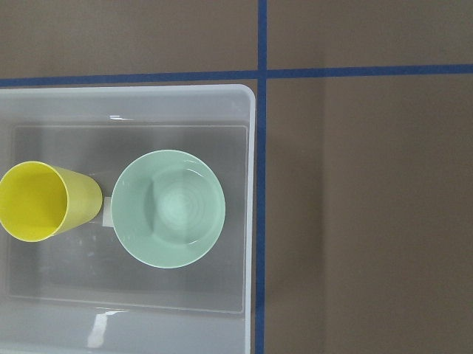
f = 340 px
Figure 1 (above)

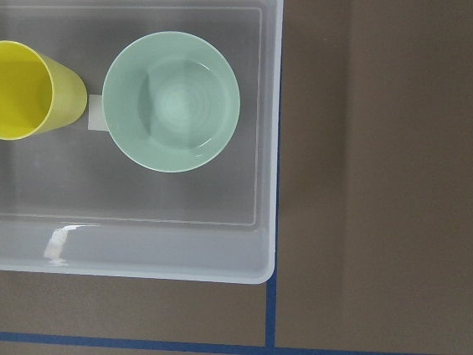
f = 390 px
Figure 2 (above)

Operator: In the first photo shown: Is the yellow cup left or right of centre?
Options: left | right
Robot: left
